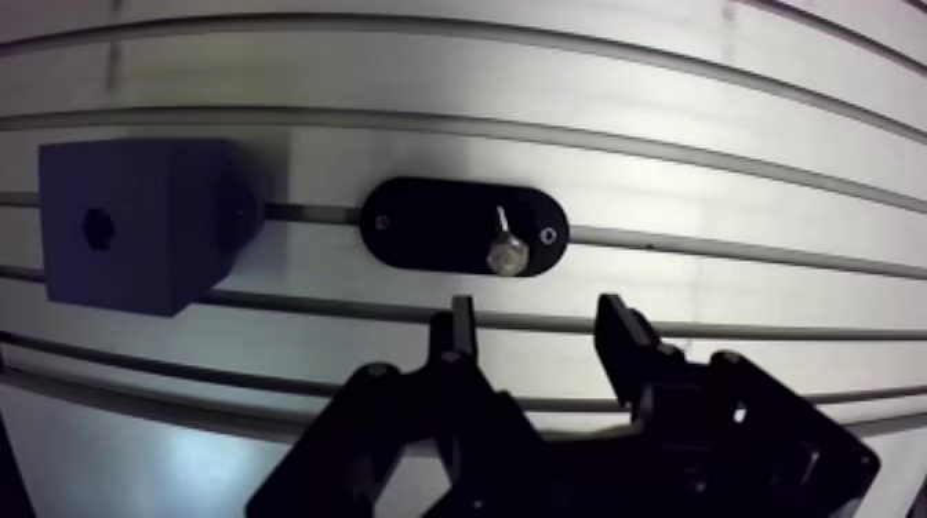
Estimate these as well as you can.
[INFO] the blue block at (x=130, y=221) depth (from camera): 19 centimeters
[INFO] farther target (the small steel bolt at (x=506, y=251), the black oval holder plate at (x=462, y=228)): the black oval holder plate
